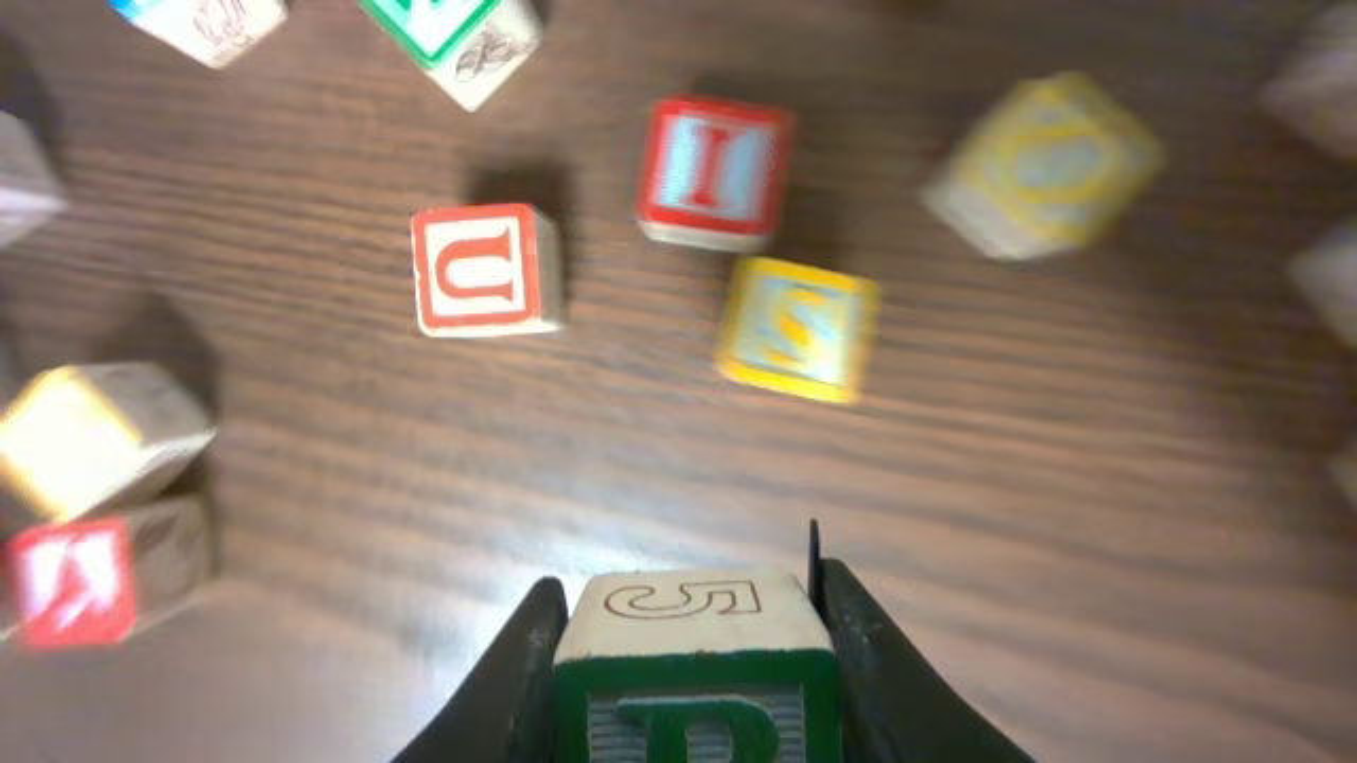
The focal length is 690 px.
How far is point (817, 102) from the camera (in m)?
0.192
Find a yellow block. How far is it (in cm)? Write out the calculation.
Location: (802, 308)
Edges: (726, 314), (867, 345)
Span in the image = √((867 - 726)² + (345 - 314)²) = 144 px
True span ≈ 3.5 cm
Depth = focal length × true span / span in the image = 690 × 3.5 / 144 = 16.8 cm
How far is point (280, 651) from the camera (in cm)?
20.9
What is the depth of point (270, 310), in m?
0.204
